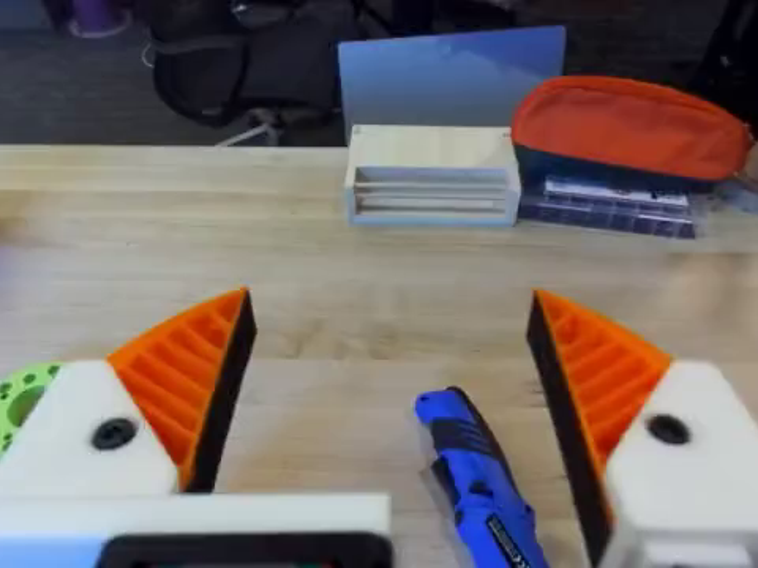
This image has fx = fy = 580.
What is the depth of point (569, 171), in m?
0.616
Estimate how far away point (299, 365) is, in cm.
51.8
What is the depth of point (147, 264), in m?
0.599
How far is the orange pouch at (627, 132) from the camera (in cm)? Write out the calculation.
True size ≈ 23.2 cm
Edge pixels: (512, 129), (749, 136)
Size in pixels = √((749 − 512)² + (136 − 129)²) = 237 px
Distance = focal length × true size ÷ size in pixels = 580 × 23.2 ÷ 237 = 56.8 cm
